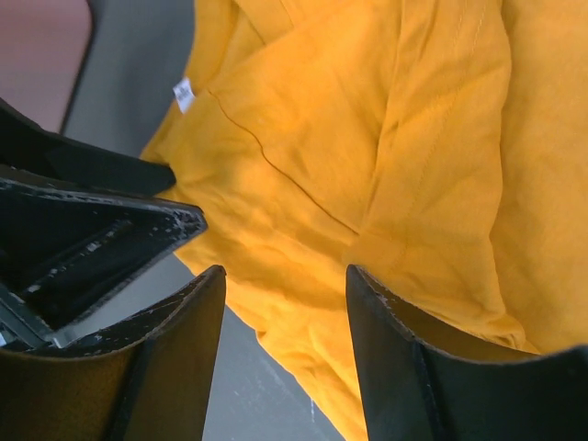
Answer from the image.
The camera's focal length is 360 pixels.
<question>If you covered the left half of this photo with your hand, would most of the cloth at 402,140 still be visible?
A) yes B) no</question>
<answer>A) yes</answer>
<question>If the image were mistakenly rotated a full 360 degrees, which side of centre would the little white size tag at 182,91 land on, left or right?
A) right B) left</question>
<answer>B) left</answer>
